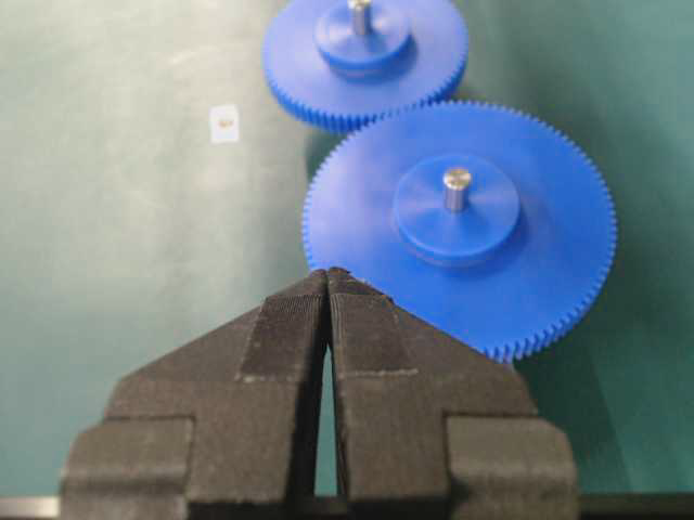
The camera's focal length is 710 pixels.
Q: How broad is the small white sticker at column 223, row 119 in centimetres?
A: 1.9 cm.
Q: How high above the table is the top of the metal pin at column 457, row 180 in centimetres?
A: 8.2 cm.
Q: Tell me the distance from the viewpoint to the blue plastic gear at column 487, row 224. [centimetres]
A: 32.9 cm.
